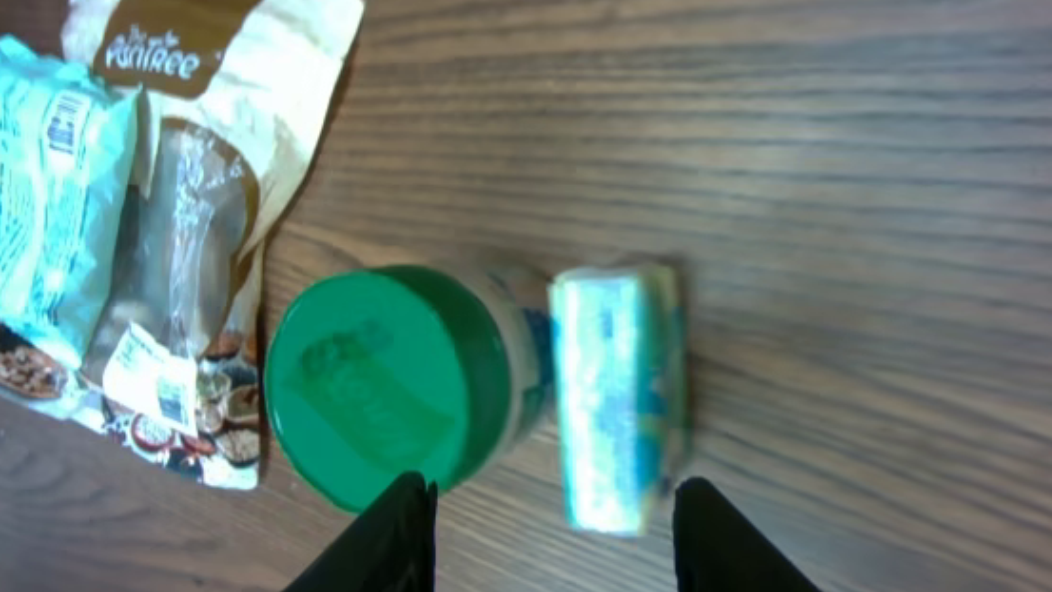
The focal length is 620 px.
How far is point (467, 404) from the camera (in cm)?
15.2
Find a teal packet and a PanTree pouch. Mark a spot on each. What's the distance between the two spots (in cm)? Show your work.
Teal packet: pixel (50, 124), depth: about 25.1 cm
PanTree pouch: pixel (231, 42), depth: about 24.7 cm
Offset across the image: about 8.3 cm
Depth offset = 25.1 - 24.7 = 0.4 cm
Straight-line distance = sqrt(offset across the image^2 + depth offset^2) = sqrt(8.3^2 + 0.4^2) = 8.3 cm
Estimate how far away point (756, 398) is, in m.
0.207
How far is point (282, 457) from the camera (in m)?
0.284
